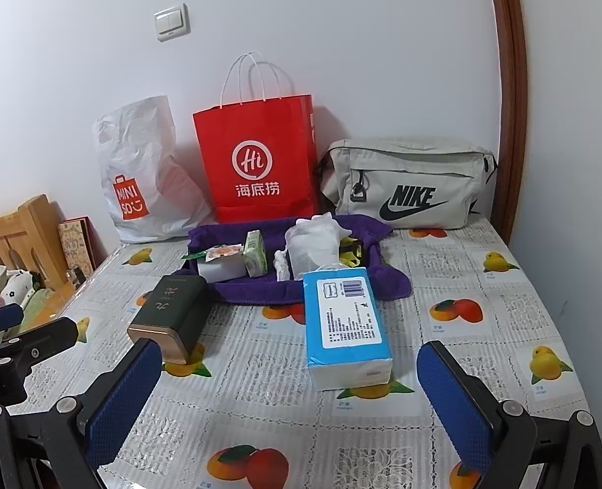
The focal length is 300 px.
Depth to the soft blue tissue pack located at (345, 326), please. Roughly is fine. Say it as you would aloud. -> thirty-three centimetres
What distance is the point at (119, 95) from the camera at? Roughly is fine. Say it as you would aloud. -> sixty-five centimetres
Camera distance of the point at (57, 138)? Roughly is fine. Say it as you would aloud. -> seventy-one centimetres
Check whether the distance from the camera to the point at (88, 338) is below 100 centimetres. Answer yes or no. -> yes
Which one is more in the foreground, the point at (125, 338) or the point at (189, 260)? -> the point at (125, 338)
